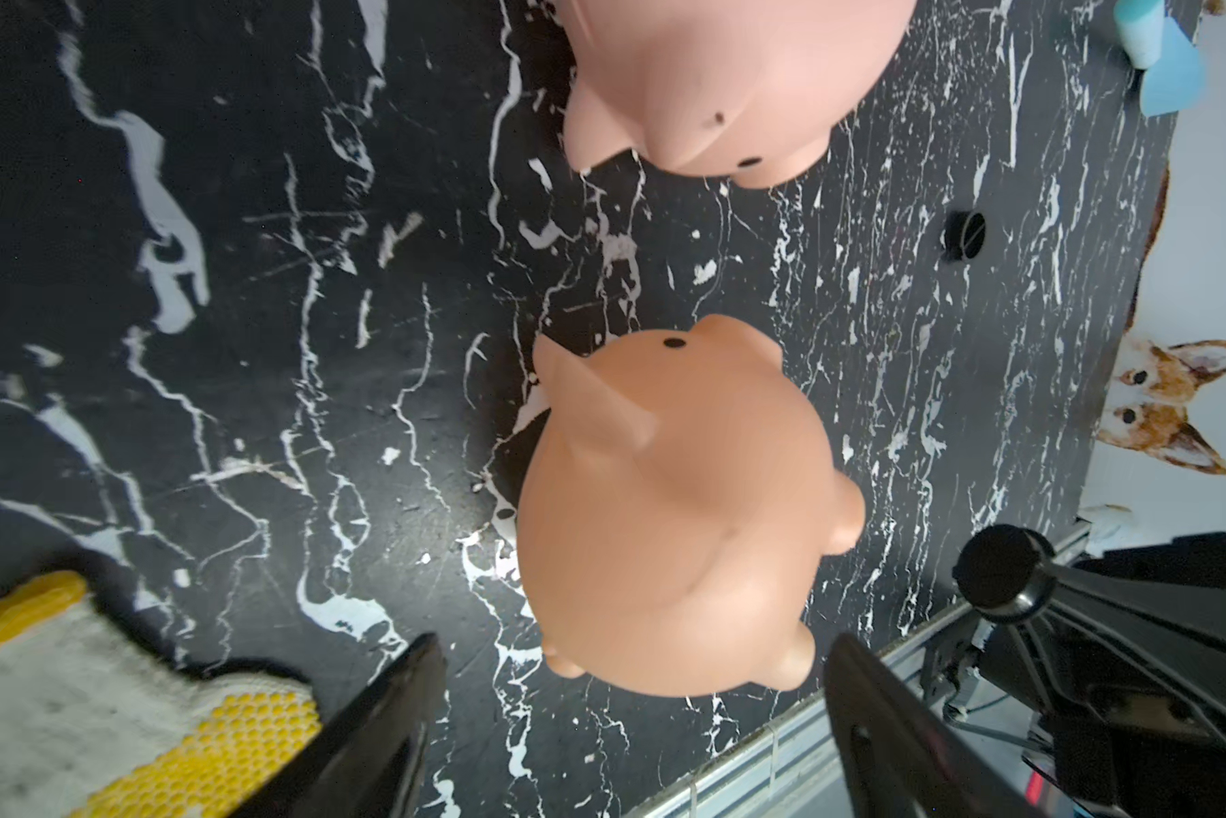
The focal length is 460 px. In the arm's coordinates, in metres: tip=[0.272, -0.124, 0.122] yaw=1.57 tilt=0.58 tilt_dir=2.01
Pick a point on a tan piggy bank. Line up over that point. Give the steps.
Tan piggy bank: at (672, 510)
Spot straight below the gripper: (571, 570)
Error right in the image ≈ 0.021 m
Error up in the image ≈ 0.018 m
Image right, in the arm's axes = (cos(yaw), sin(yaw)) = (cos(1.57), sin(1.57)) = (0.001, 1.000)
Image up, in the arm's axes = (-sin(yaw), cos(yaw)) = (-1.000, 0.001)
Move = error right × image right + error up × image up = 0.021 × (0.001, 1.000) + 0.018 × (-1.000, 0.001) = (-0.018, 0.021) m
New position = tip + move = (0.272, -0.124) + (-0.018, 0.021) = (0.254, -0.103) m
Distance to move = √((-0.018)² + 0.021²) = 0.028 m
Already lined up (within 0.02 m)? 0.028 ≥ 0.02, so no
